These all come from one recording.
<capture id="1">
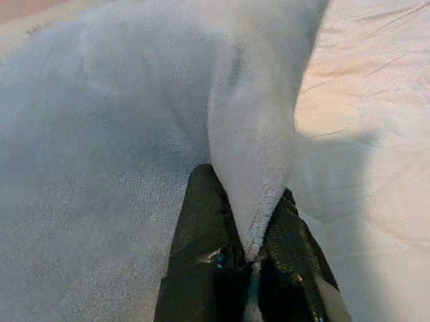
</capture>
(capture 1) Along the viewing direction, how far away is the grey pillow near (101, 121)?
approx. 10.6 centimetres
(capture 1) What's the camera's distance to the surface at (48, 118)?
approx. 10.9 centimetres
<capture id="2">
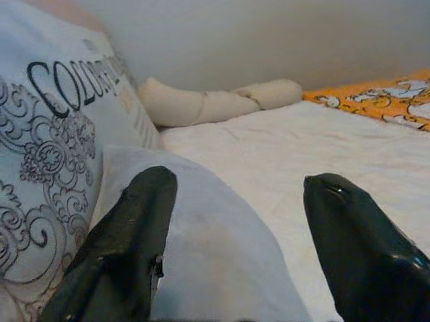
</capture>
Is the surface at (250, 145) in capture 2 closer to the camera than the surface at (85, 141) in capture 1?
no
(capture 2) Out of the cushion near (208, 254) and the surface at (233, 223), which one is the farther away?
the surface at (233, 223)
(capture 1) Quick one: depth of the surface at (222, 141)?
approx. 8.0 centimetres
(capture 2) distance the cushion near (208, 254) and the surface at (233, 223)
approx. 4.7 centimetres
